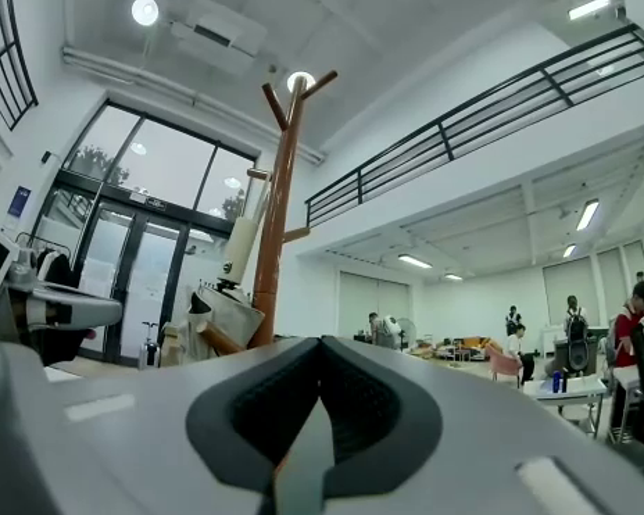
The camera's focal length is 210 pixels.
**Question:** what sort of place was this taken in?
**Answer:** it's a big indoor room with white walls, a high ceiling and a railed upper level.

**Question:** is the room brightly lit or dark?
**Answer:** brightly lit

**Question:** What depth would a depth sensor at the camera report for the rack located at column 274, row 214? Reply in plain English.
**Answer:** Looks like 1.0 ft.

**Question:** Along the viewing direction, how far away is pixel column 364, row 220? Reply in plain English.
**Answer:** 9.3 ft or so.

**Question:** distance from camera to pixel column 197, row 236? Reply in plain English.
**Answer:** 10.3 ft, roughly.

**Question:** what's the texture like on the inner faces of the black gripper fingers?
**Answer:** bumpy, with a fine dotted pattern

